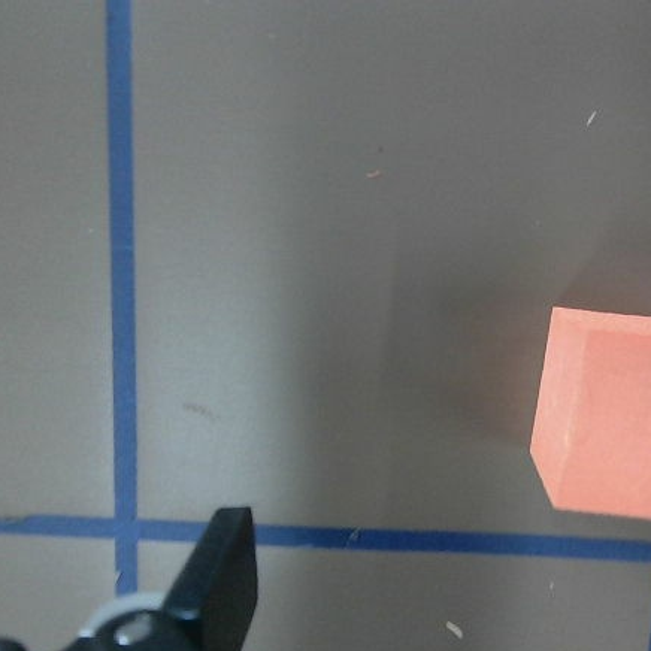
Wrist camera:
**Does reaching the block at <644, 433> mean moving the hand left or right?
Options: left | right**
right

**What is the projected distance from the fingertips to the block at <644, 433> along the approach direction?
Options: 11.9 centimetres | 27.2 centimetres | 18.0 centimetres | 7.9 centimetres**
7.9 centimetres

